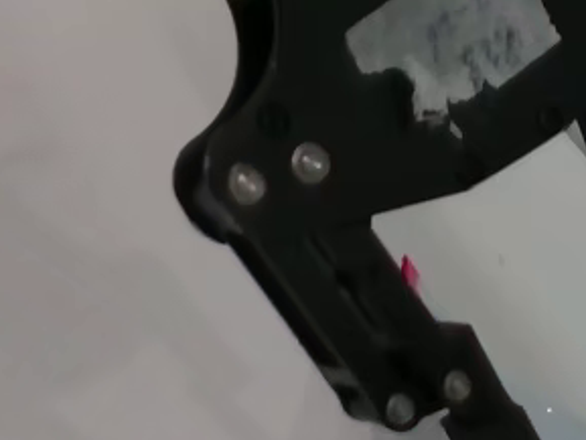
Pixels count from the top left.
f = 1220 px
* **depth of pixel (x=339, y=51):** 16.8 cm
* **farther from lens, pixel (x=351, y=114) or pixel (x=78, y=86):** pixel (x=78, y=86)
* **line length pixel (x=566, y=426) to pixel (x=92, y=430):** 16.4 cm
* **pixel (x=307, y=74) camera distance:** 16.8 cm
